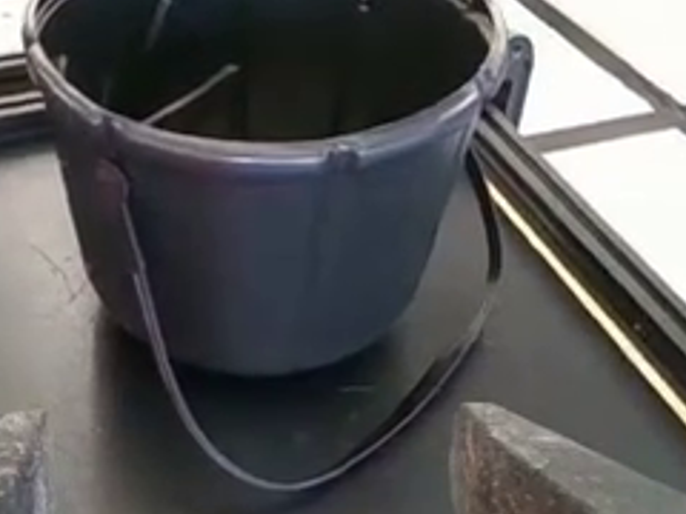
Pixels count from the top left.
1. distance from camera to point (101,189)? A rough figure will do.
12 inches
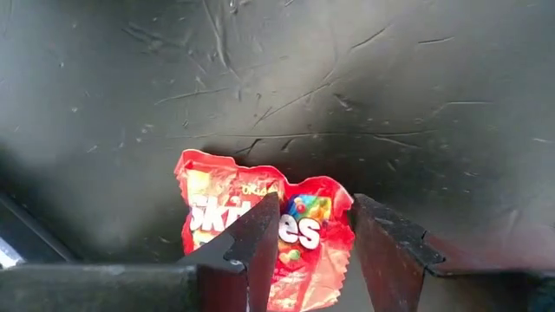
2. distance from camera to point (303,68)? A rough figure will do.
4 inches
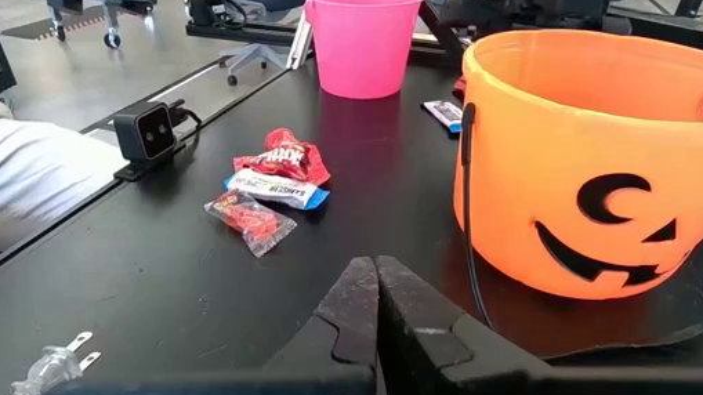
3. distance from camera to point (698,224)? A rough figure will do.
10 inches
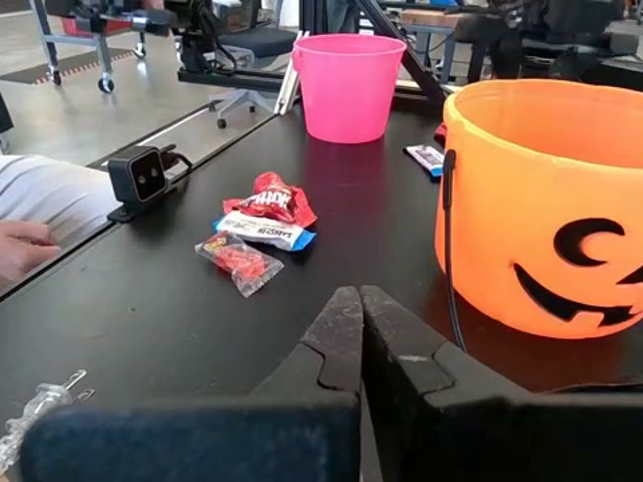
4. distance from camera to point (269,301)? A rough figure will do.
12 inches
